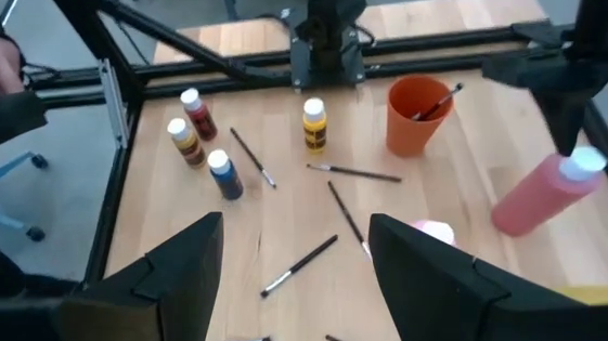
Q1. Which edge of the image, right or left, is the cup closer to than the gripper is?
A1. Right

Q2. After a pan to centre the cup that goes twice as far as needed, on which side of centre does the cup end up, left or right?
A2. Left

